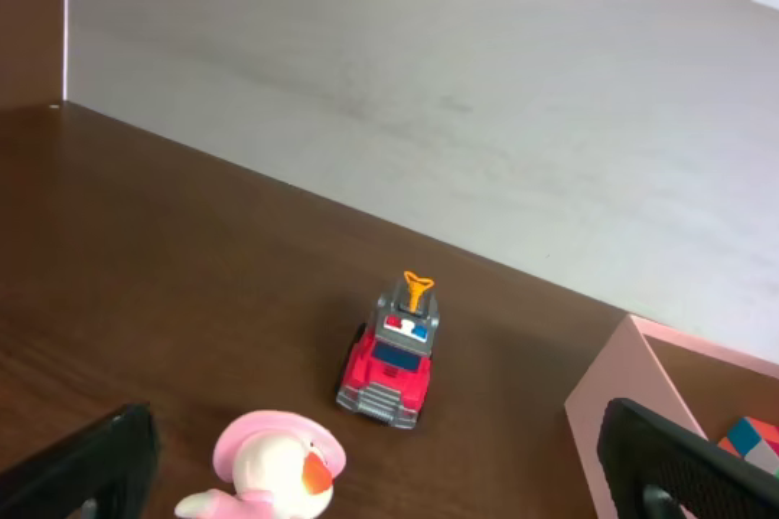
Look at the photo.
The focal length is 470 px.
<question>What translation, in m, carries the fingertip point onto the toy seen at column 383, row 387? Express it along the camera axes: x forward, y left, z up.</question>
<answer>(0.212, -0.002, -0.049)</answer>
